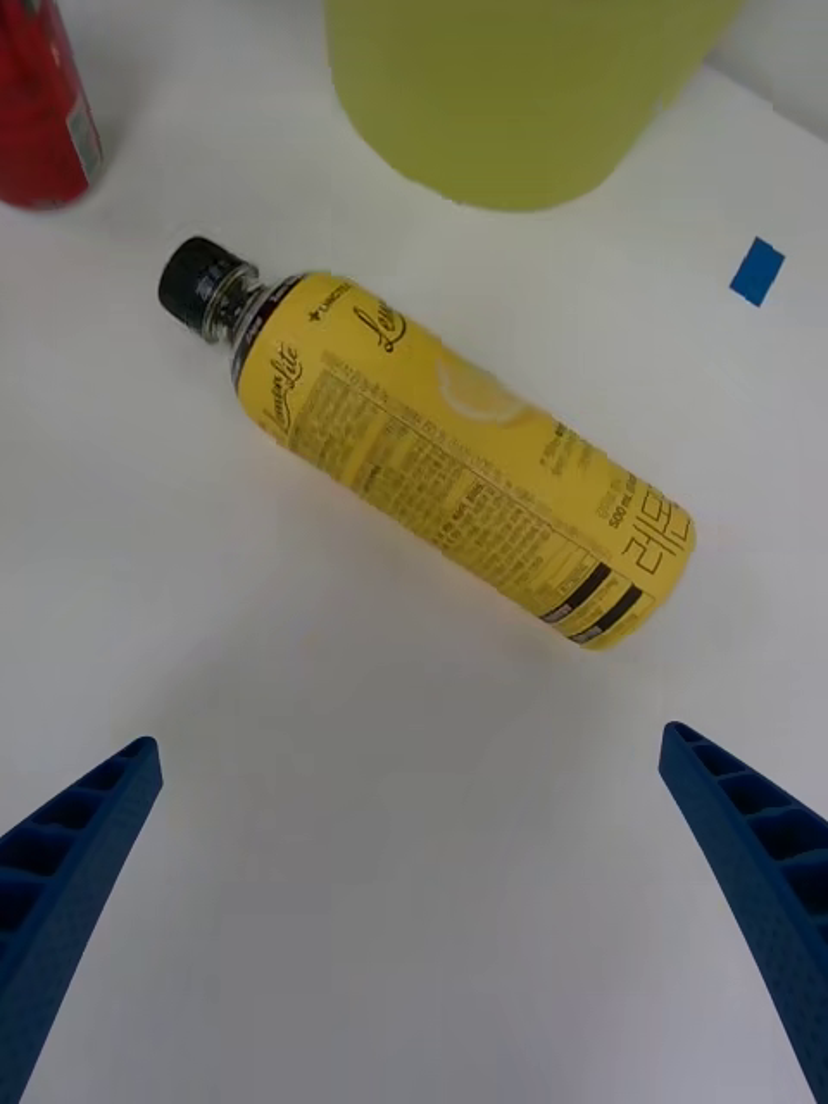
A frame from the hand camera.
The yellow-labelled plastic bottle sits 8.7 in from the camera.
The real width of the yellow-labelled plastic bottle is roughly 2.3 in.
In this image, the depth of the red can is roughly 9.1 in.
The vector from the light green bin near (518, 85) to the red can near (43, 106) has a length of 6.6 in.
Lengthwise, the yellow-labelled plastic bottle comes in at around 8.1 in.
